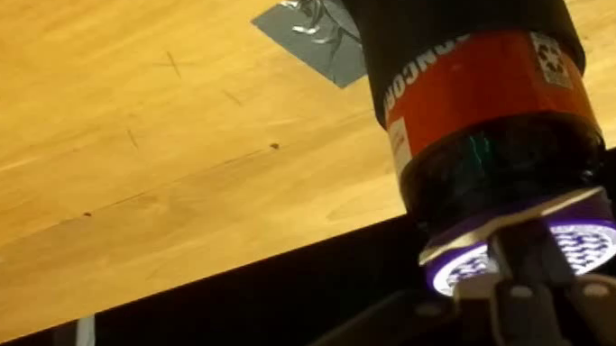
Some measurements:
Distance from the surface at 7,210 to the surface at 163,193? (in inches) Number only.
3.5
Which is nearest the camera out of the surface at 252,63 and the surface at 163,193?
surface at 252,63
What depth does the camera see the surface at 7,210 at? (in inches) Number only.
16.9
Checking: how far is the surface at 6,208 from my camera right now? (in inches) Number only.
16.8
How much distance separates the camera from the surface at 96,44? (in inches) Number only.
11.9
